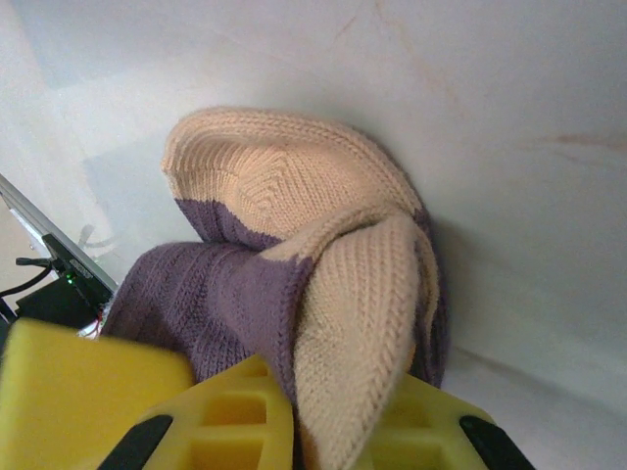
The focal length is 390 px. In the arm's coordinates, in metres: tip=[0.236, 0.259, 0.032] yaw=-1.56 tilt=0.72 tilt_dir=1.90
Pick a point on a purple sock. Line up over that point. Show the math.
Purple sock: at (226, 293)
Where the gripper would land: (370, 314)
Offset right in the picture ≈ -0.025 m
Offset up in the picture ≈ 0.015 m
Picture right, in the arm's axes = (cos(yaw), sin(yaw)) = (cos(-1.56), sin(-1.56)) = (0.011, -1.000)
Picture up, in the arm's axes = (-sin(yaw), cos(yaw)) = (1.000, 0.011)
Move = offset right × picture right + offset up × picture up = -0.025 × (0.011, -1.000) + 0.015 × (1.000, 0.011) = (0.015, 0.025) m
New position = tip + move = (0.236, 0.259) + (0.015, 0.025) = (0.251, 0.284) m
Distance to move = √(0.015² + 0.025²) = 0.029 m
Lined up to begin with (within 0.02 m)? 0.029 ≥ 0.02, so no
